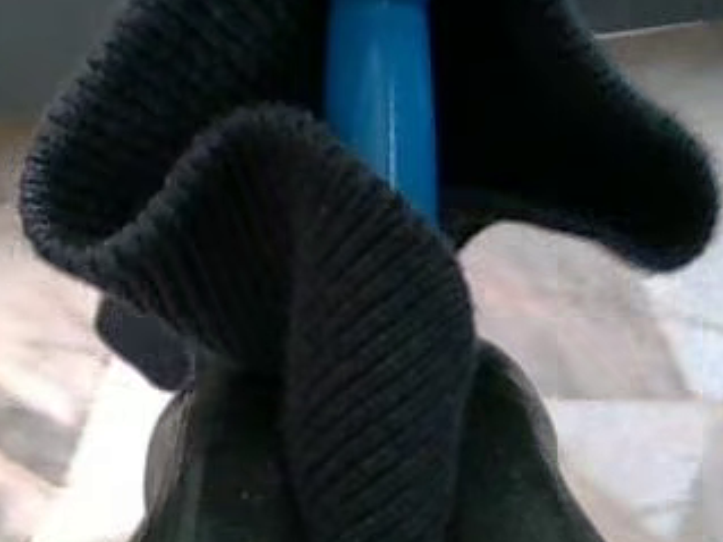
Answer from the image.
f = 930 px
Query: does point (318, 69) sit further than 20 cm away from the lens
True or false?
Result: false
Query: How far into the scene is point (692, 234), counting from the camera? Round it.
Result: 8 cm
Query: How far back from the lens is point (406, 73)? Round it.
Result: 8 cm
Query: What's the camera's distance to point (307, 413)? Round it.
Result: 6 cm
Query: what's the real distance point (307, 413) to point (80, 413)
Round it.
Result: 92 cm
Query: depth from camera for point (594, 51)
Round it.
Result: 8 cm
